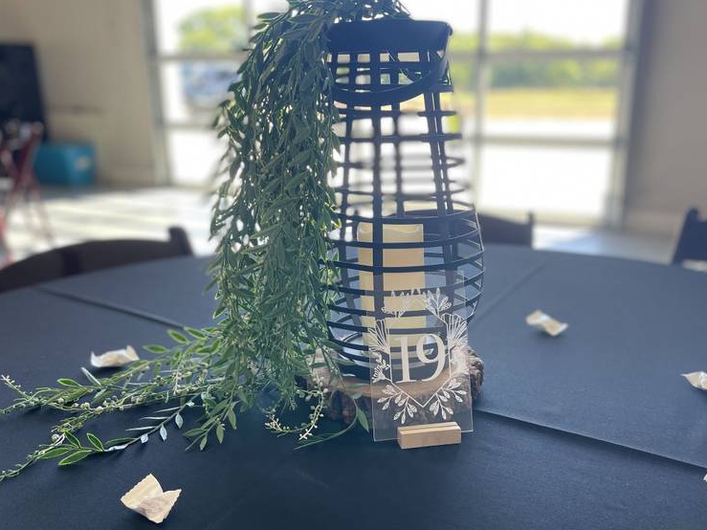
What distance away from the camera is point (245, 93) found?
78cm

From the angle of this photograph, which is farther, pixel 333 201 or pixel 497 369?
pixel 497 369

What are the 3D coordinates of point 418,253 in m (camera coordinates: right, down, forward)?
(0.08, -0.02, 0.81)

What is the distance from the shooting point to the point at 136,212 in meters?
5.97

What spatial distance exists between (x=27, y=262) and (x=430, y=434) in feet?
3.60

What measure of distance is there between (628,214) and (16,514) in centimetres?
517

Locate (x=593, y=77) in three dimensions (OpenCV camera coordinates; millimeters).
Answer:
(1970, -1535, 5141)

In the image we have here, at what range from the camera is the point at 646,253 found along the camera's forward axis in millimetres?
4356

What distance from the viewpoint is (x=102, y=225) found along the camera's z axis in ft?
18.0

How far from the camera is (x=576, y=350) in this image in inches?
40.1

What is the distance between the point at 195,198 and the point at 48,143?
7.77 ft

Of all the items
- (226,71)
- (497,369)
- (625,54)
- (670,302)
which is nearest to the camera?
(497,369)

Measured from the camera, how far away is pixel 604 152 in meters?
5.19

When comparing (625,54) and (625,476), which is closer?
(625,476)

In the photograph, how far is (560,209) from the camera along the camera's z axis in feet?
17.8

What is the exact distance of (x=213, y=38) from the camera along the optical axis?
22.8ft

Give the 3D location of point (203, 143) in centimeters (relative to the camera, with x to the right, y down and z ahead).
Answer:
(-170, -138, 740)

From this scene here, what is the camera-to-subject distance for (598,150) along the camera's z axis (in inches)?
202

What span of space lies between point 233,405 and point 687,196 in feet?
16.1

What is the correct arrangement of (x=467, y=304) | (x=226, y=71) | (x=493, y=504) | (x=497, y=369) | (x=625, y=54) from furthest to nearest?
1. (x=226, y=71)
2. (x=625, y=54)
3. (x=497, y=369)
4. (x=467, y=304)
5. (x=493, y=504)

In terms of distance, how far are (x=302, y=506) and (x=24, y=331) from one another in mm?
700

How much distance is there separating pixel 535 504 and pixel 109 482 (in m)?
0.46

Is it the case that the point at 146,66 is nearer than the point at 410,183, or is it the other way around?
the point at 410,183
